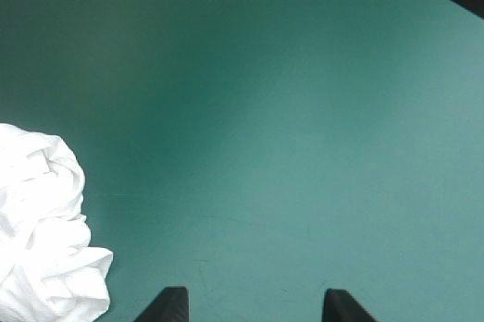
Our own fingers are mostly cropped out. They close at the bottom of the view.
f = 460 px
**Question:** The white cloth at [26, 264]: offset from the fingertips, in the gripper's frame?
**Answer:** 19.3 centimeters to the left; 11.7 centimeters down; 24.5 centimeters forward

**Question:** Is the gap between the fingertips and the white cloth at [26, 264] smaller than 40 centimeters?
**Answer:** yep

